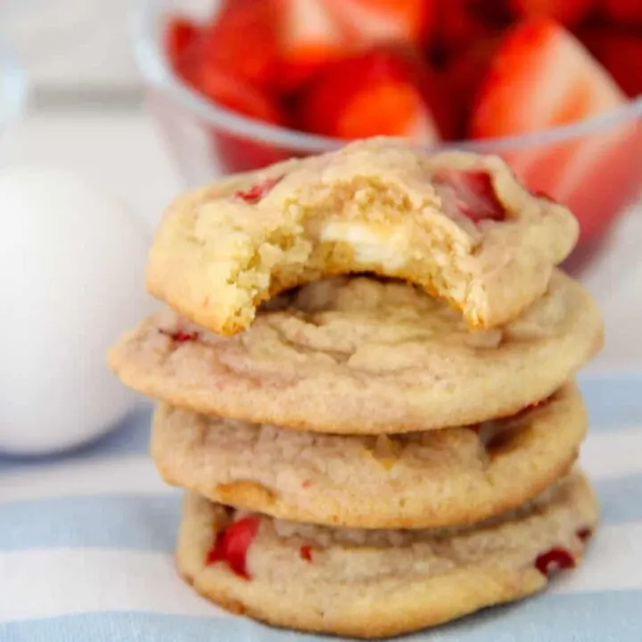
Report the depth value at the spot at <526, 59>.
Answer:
Its depth is about 33.6 centimetres.
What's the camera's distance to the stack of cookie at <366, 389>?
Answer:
About 21.9 centimetres from the camera.
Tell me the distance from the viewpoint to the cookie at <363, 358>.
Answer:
I'd estimate 22.5 centimetres.
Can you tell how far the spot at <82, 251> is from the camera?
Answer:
Its depth is about 27.6 centimetres.
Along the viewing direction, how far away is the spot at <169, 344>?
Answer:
Roughly 23.6 centimetres.
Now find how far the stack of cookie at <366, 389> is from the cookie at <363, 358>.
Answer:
They're about 0.7 centimetres apart.
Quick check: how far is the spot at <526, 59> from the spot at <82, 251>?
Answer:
Somewhere around 11.3 centimetres.
